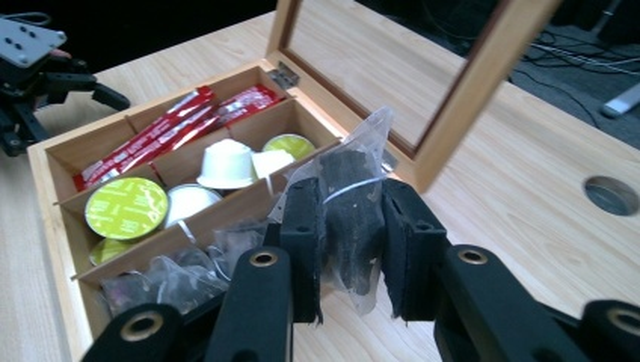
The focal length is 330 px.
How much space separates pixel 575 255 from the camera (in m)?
0.283

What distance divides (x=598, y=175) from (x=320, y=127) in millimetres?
294

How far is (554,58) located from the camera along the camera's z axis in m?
1.548

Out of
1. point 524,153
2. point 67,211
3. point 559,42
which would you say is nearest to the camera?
point 67,211

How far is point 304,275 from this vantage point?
76mm

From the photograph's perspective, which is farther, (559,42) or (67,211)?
(559,42)

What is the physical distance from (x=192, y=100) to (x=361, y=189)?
0.865 ft

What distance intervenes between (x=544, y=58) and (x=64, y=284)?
1.936 metres

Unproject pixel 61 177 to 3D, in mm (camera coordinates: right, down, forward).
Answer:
(-216, -3, 272)

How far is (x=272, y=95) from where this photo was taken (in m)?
0.333

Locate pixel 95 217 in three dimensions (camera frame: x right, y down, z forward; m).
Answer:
(-0.157, 0.026, 0.230)

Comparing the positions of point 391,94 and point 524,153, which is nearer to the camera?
point 391,94

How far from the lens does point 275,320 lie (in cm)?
5.3

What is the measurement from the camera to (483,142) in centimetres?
36.8

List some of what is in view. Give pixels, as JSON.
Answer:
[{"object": "clear sachet", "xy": [350, 204]}]

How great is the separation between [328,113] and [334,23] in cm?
7.9

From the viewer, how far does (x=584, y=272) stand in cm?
27.4

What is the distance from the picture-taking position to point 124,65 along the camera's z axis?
0.479 metres
